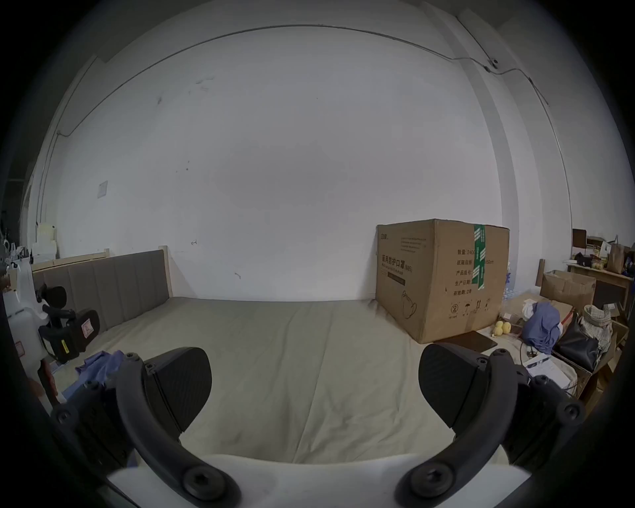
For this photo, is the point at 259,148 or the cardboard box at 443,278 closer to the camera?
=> cardboard box at 443,278
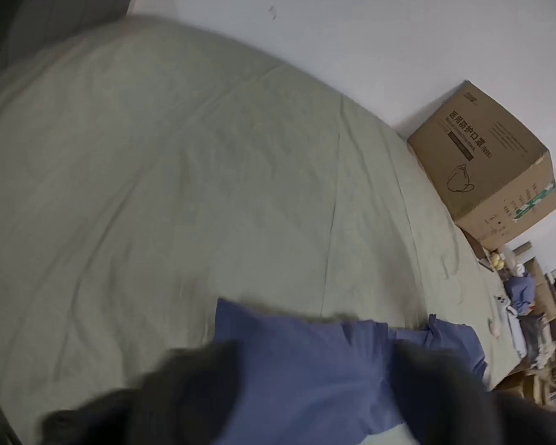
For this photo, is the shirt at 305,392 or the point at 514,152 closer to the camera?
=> shirt at 305,392
